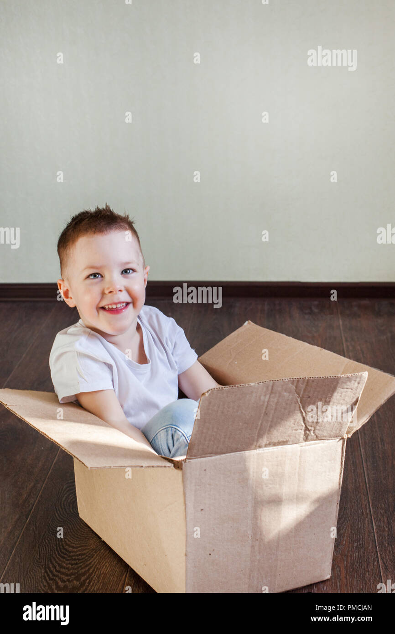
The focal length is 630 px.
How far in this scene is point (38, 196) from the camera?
2348 mm

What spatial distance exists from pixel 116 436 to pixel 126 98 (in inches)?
64.9

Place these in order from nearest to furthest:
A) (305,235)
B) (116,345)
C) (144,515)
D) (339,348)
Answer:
(144,515) → (116,345) → (339,348) → (305,235)

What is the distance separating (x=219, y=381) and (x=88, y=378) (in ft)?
1.08

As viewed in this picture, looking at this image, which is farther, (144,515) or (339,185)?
(339,185)

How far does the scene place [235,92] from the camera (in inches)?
86.7

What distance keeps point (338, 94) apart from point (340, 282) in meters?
0.67

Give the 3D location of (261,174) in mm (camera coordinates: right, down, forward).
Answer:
(231, -512, 2285)

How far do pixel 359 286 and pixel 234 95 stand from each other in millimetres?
832

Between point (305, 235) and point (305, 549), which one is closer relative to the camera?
point (305, 549)

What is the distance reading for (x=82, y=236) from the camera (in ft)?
3.59

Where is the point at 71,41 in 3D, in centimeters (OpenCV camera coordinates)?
(-43, -95, 218)

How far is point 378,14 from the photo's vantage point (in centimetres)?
211

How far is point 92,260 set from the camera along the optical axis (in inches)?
42.7

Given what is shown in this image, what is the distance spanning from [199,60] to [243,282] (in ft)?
2.63

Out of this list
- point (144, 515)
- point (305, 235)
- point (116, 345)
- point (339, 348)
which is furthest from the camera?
point (305, 235)

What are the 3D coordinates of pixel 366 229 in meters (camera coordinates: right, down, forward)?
(0.62, -0.32, 2.33)

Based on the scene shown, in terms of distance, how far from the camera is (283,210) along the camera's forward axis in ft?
7.61

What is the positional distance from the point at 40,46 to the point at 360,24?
1.09 m

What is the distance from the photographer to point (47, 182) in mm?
2332

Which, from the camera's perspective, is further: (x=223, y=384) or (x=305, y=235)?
(x=305, y=235)

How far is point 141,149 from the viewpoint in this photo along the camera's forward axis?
7.47 ft

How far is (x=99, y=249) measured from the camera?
1085 mm
